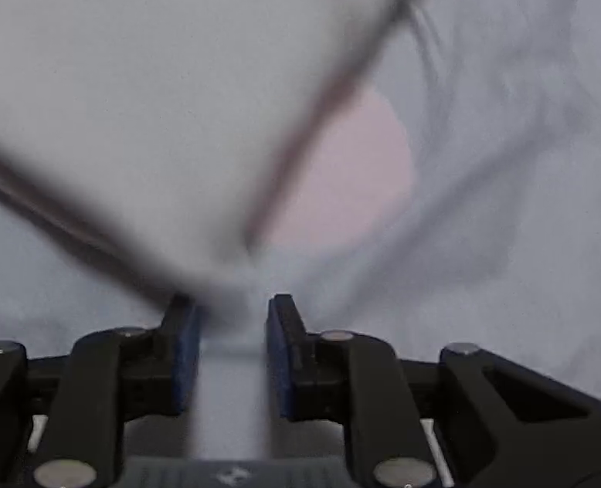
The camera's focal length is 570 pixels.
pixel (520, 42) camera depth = 22.6 cm
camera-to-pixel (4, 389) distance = 7.5 cm
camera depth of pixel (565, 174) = 20.9 cm
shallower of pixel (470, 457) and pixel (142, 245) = pixel (470, 457)
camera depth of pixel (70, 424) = 6.8 cm
